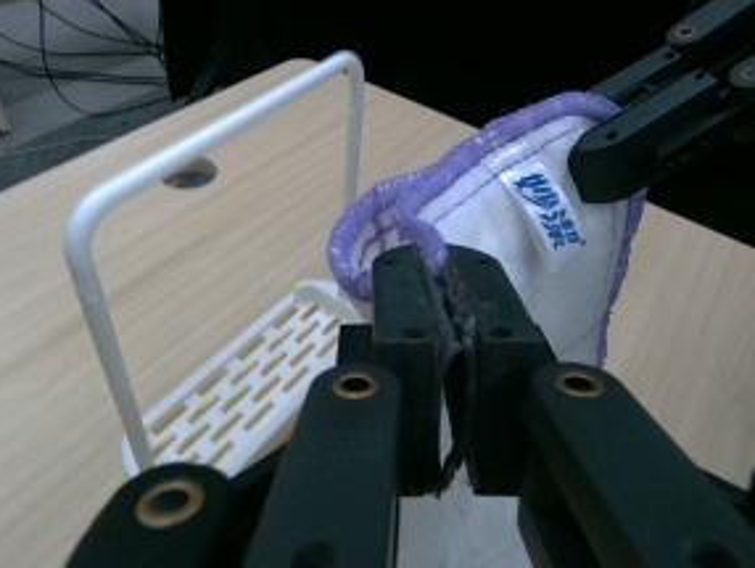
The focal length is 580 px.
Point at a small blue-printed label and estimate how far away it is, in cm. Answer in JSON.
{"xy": [531, 183], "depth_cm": 14.3}
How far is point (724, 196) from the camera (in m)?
1.039
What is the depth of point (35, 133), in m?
1.549
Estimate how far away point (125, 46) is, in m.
1.962
